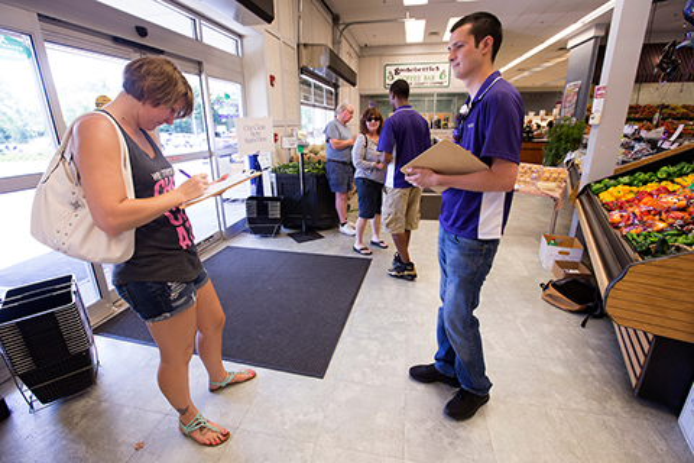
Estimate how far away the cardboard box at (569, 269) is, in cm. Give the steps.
Edge pixels: (552, 271), (592, 273)
Actual size ≈ 37.4 cm
Size in pixels = √((592 − 552)² + (273 − 271)²) = 40 px
Focal length ≈ 320 px
Distance from the camera = focal length × actual size / size in pixels = 320 × 37.4 / 40 = 299.2 cm
